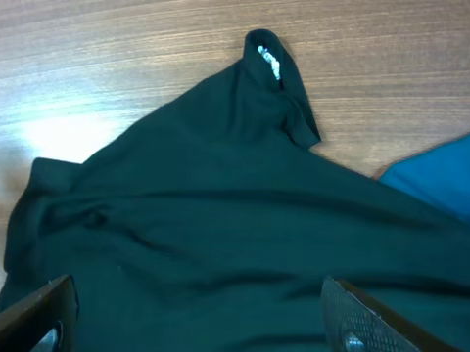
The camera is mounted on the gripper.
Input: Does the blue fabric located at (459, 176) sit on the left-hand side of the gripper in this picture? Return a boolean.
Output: false
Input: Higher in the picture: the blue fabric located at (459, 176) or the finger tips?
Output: the blue fabric located at (459, 176)
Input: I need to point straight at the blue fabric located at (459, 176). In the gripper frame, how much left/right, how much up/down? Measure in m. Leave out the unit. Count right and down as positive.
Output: [0.255, 0.062]
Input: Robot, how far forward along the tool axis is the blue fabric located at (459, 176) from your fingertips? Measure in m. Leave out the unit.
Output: 0.218
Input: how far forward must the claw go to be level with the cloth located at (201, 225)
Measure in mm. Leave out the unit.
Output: 241
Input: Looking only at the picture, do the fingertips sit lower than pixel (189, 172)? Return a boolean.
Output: true
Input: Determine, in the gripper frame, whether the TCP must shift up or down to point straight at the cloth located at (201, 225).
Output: down
